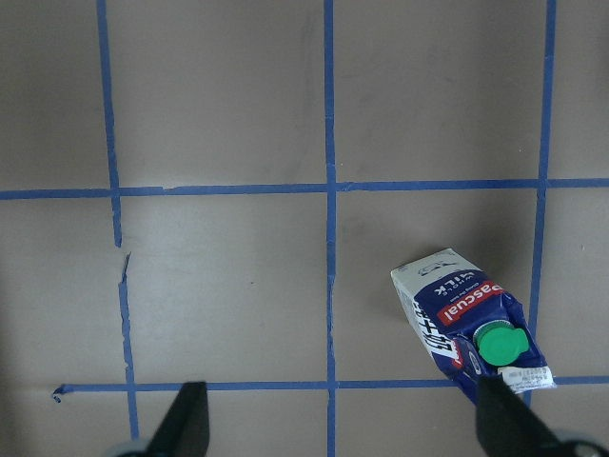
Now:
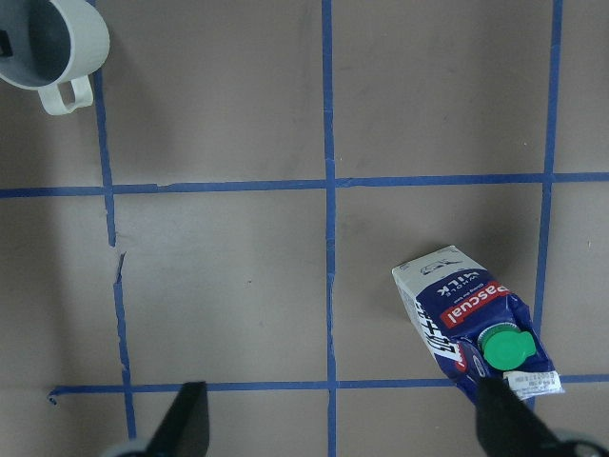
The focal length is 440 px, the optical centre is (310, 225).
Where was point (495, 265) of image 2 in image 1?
[491, 267]
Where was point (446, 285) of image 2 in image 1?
[443, 284]
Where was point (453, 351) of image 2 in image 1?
[450, 349]
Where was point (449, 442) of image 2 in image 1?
[446, 442]
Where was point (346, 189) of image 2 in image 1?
[347, 193]
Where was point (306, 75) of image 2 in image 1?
[309, 83]
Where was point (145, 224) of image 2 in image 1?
[150, 225]
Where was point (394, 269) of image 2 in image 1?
[393, 271]
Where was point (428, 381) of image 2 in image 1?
[427, 382]
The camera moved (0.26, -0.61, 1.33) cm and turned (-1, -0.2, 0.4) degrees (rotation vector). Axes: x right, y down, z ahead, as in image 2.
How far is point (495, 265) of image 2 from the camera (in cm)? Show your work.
Match in image 1: (491, 267)
Lens distortion: small
Without the rotation = (491, 267) rotated by (1, 0.2, -0.4) degrees = (493, 258)
Parallax in y = 258 - 265 = -7 px, too small to triangulate
Depth by eye ~ 49.5 cm
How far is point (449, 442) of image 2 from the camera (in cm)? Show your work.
Match in image 1: (446, 442)
Lens distortion: small
Without the rotation = (446, 442) rotated by (1, 0.2, -0.4) degrees = (448, 432)
Parallax in y = 432 - 442 = -10 px
Pixels from centre = 432 - 225 = 207 px
Depth = (focal length * move down - pixels from centre * move ahead) / parallax = (440 * (-0.61) - 207 * 1.33) / (-10) = (-268.4 - 275.31) / (-10) = -543.71 / (-10) = 54.4 cm
